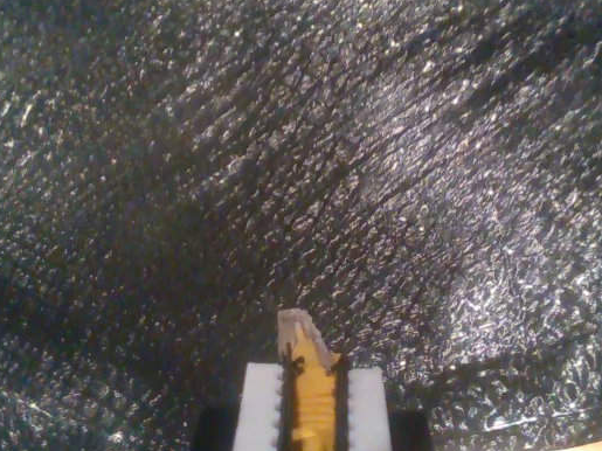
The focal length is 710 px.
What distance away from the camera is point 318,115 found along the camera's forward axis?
0.300 m

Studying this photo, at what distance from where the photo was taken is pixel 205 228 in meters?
0.311

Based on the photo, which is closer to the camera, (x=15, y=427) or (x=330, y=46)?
(x=330, y=46)

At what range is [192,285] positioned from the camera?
0.315m

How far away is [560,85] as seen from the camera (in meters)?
0.290

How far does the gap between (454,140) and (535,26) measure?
0.182 feet

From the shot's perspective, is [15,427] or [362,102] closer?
[362,102]

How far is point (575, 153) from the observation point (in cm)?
29.2

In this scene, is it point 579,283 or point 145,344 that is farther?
point 145,344

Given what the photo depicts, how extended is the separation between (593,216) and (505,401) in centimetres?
8.7

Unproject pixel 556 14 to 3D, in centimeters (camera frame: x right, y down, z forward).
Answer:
(10.3, -8.5, 28.6)

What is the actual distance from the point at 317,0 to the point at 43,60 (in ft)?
0.391

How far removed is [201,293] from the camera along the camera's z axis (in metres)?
0.316

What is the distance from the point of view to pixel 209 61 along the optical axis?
30.1 centimetres

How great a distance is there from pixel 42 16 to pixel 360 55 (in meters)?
0.135

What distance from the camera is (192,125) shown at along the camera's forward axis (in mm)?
305

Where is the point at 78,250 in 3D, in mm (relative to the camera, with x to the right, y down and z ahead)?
(-98, 11, 319)

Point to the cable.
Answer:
[310,401]
